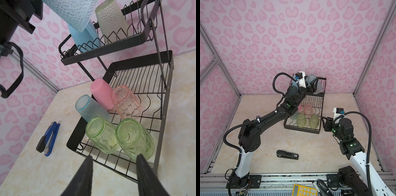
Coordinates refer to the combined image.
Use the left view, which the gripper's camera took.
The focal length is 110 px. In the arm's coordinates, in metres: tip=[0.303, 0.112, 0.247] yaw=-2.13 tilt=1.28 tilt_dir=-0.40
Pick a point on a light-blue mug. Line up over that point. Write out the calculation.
Light-blue mug: at (83, 37)
Where the gripper would land: (163, 191)
Offset right in the image ~ -0.080 m
Offset up in the image ~ 0.319 m
Image right, in the arm's axes = (cos(yaw), sin(yaw)) = (cos(-2.13), sin(-2.13)) = (-0.531, -0.848)
Image up, in the arm's axes = (-sin(yaw), cos(yaw)) = (0.848, -0.531)
Move = offset right * image right + offset up * image up = -0.080 * (-0.531, -0.848) + 0.319 * (0.848, -0.531) = (0.313, -0.102) m
Target = tip + move = (0.303, 0.112) + (0.313, -0.102) = (0.616, 0.010) m
Length of the move = sqrt(0.313**2 + (-0.102)**2) = 0.329 m
Lined up before moving (within 0.02 m)? 0.329 >= 0.02, so no
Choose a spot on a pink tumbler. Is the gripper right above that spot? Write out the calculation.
Pink tumbler: at (101, 91)
Where the gripper would land: (163, 191)
Offset right in the image ~ -0.103 m
Offset up in the image ~ 0.249 m
Image right, in the arm's axes = (cos(yaw), sin(yaw)) = (cos(-2.13), sin(-2.13)) = (-0.531, -0.848)
Image up, in the arm's axes = (-sin(yaw), cos(yaw)) = (0.848, -0.531)
Move = offset right * image right + offset up * image up = -0.103 * (-0.531, -0.848) + 0.249 * (0.848, -0.531) = (0.266, -0.045) m
Target = tip + move = (0.303, 0.112) + (0.266, -0.045) = (0.569, 0.067) m
Length of the move = sqrt(0.266**2 + (-0.045)**2) = 0.270 m
Lined up (within 0.02 m)? 0.270 >= 0.02, so no
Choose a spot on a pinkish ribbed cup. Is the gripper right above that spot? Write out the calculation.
Pinkish ribbed cup: at (125, 101)
Where the gripper would land: (163, 191)
Offset right in the image ~ -0.025 m
Offset up in the image ~ 0.176 m
Image right, in the arm's axes = (cos(yaw), sin(yaw)) = (cos(-2.13), sin(-2.13)) = (-0.531, -0.848)
Image up, in the arm's axes = (-sin(yaw), cos(yaw)) = (0.848, -0.531)
Move = offset right * image right + offset up * image up = -0.025 * (-0.531, -0.848) + 0.176 * (0.848, -0.531) = (0.163, -0.072) m
Target = tip + move = (0.303, 0.112) + (0.163, -0.072) = (0.466, 0.040) m
Length of the move = sqrt(0.163**2 + (-0.072)**2) = 0.178 m
Lined up (within 0.02 m)? 0.178 >= 0.02, so no
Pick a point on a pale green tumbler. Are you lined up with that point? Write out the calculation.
Pale green tumbler: at (110, 20)
Where the gripper would land: (163, 191)
Offset right in the image ~ 0.016 m, ignoring height (the point only appears left of the landing spot because of the viewpoint)
Offset up in the image ~ 0.279 m
Image right, in the arm's axes = (cos(yaw), sin(yaw)) = (cos(-2.13), sin(-2.13)) = (-0.531, -0.848)
Image up, in the arm's axes = (-sin(yaw), cos(yaw)) = (0.848, -0.531)
Move = offset right * image right + offset up * image up = 0.016 * (-0.531, -0.848) + 0.279 * (0.848, -0.531) = (0.228, -0.162) m
Target = tip + move = (0.303, 0.112) + (0.228, -0.162) = (0.531, -0.050) m
Length of the move = sqrt(0.228**2 + (-0.162)**2) = 0.280 m
Lined up (within 0.02 m)? 0.280 >= 0.02, so no
